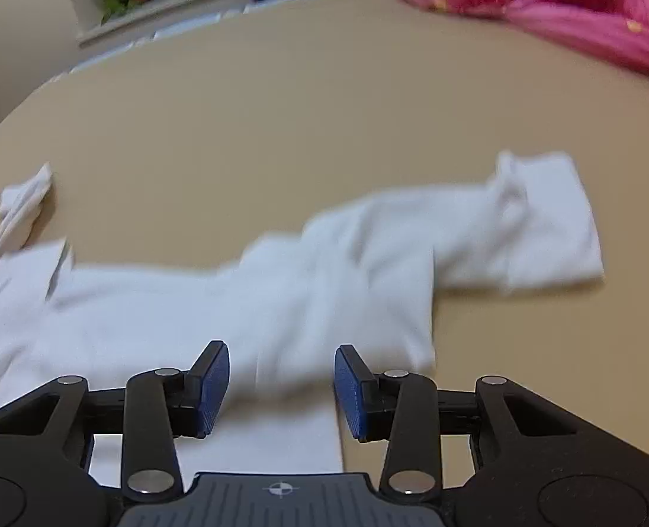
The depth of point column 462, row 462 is 21 centimeters.
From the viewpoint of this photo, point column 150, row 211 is 48 centimeters away.
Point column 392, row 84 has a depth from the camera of 61 centimeters.
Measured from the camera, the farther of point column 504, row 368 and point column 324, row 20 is point column 324, row 20.
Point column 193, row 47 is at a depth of 103 centimeters.
